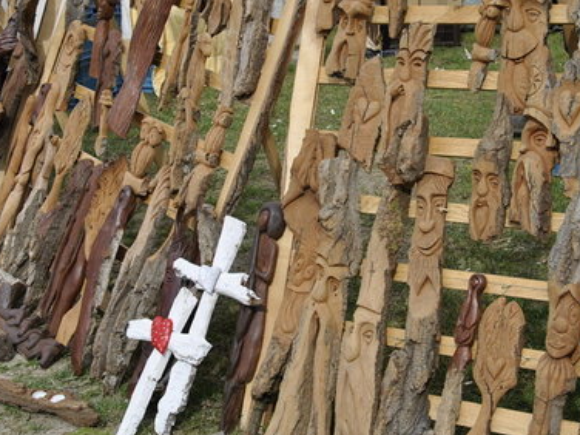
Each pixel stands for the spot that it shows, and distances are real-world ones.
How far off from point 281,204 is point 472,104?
4303 millimetres

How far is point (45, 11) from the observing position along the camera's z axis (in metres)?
5.58

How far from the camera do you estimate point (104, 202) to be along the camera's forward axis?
4.42 m

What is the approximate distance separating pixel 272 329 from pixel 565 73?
128 cm

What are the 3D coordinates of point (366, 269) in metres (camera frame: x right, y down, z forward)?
(0.24, 0.16, 3.39)

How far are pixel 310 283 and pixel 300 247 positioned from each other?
0.40 ft

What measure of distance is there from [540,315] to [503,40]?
1.54 meters

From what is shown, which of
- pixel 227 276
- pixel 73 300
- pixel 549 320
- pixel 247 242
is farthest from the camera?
pixel 247 242

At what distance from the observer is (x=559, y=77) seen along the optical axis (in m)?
3.16

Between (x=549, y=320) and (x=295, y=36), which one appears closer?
(x=549, y=320)

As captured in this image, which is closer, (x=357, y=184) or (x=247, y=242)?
(x=357, y=184)

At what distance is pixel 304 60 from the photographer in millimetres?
3725

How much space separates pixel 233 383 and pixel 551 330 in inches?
44.5

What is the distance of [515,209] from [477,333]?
0.39m

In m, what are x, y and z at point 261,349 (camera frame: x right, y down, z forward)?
(-0.09, 0.44, 3.63)

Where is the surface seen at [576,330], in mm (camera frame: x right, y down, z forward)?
(795, 315, 3003)

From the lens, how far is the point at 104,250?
424 centimetres

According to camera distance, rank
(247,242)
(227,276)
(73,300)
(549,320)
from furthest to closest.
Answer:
(247,242) → (73,300) → (227,276) → (549,320)

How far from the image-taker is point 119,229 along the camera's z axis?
424cm

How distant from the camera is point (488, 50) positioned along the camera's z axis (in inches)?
128

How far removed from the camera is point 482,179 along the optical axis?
10.5 ft

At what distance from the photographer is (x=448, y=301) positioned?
4.51 meters

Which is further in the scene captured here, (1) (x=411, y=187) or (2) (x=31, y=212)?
(2) (x=31, y=212)
